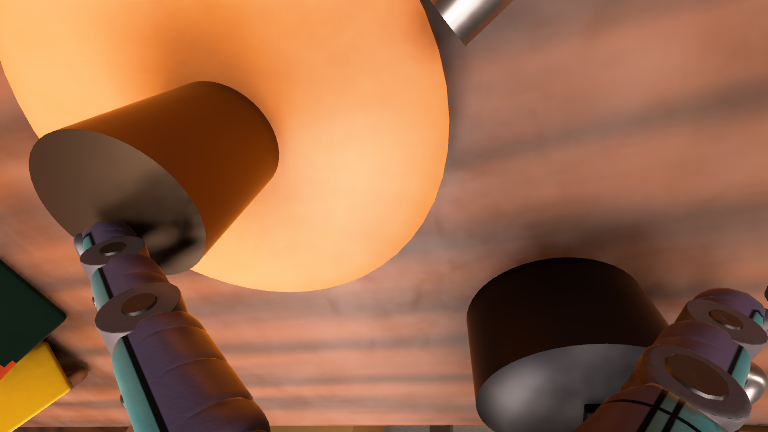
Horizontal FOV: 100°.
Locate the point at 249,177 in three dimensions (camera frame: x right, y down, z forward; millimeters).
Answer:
(-43, -12, 102)

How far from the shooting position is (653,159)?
130mm

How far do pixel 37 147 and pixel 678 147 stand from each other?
0.20 meters

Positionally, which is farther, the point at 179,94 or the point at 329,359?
the point at 329,359

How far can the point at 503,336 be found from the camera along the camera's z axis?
146 mm

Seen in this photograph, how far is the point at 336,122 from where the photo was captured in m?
0.11

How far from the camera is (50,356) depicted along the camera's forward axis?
0.27 m

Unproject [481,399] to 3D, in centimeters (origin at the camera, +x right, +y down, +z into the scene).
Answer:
(4.6, 8.6, 15.1)

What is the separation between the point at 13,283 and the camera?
220 mm

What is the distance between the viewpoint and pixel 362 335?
0.22m

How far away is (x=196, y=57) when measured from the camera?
10.6 centimetres

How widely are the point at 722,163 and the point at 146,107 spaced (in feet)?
0.66

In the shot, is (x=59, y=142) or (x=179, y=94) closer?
(x=59, y=142)

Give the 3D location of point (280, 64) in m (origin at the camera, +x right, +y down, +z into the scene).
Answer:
(-0.034, -0.049, 0.104)

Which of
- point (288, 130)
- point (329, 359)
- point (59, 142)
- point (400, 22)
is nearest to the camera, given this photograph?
point (59, 142)

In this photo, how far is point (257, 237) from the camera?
148mm

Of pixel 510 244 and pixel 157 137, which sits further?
pixel 510 244

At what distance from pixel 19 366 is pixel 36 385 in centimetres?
2.1

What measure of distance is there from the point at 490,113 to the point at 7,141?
0.24 meters

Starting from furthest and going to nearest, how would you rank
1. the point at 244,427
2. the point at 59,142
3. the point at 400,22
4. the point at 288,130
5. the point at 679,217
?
the point at 679,217
the point at 288,130
the point at 400,22
the point at 59,142
the point at 244,427

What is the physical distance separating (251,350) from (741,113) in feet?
0.98

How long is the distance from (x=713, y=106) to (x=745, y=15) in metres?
0.03

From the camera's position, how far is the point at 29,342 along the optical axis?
8.76 inches
